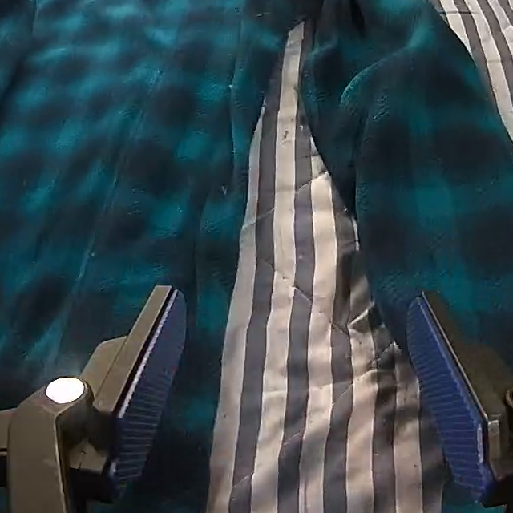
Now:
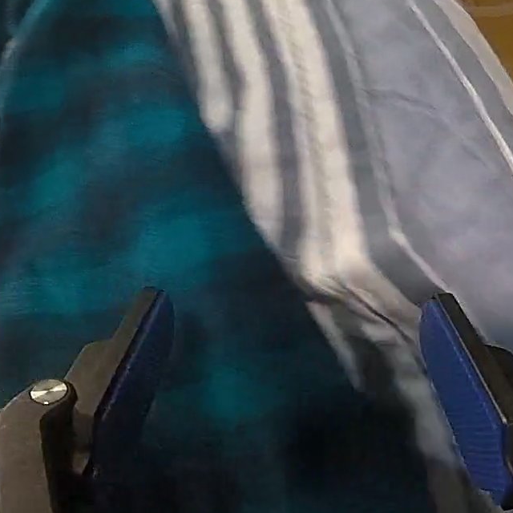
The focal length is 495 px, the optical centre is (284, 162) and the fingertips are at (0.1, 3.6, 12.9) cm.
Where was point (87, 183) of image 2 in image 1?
[476, 213]
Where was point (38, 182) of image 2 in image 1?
[420, 193]
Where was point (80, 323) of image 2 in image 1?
[471, 318]
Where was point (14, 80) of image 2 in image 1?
[395, 95]
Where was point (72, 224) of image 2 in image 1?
[459, 240]
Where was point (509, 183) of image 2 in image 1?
out of view
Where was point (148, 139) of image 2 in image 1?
out of view
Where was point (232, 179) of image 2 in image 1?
out of view
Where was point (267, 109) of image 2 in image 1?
out of view
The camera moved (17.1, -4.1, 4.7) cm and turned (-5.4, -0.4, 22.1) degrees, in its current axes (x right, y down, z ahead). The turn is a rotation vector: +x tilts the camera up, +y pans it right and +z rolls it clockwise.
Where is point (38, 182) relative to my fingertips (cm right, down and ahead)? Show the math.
Match in image 1: (420, 193)
Lens distortion: too large to triangulate
Depth by eye ≈ 18.0 cm
Right of the camera ≈ -9.9 cm
Down from the camera ≈ 0.8 cm
From the fingertips = (right, down, depth) − fingertips = (-9.9, 0.8, 18.0) − (0.1, 3.6, 12.9) = (-10.0, -2.8, 5.1) cm
Between the fingers? no
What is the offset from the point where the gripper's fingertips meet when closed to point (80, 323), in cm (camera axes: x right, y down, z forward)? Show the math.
Match in image 1: (471, 318)
Lens distortion: too large to triangulate
Depth by eye ≈ 14.6 cm
Right of the camera ≈ -6.7 cm
Down from the camera ≈ 5.3 cm
From the fingertips = (right, down, depth) − fingertips = (-6.7, 5.3, 14.6) − (0.1, 3.6, 12.9) = (-6.8, 1.7, 1.7) cm
Between the fingers? no
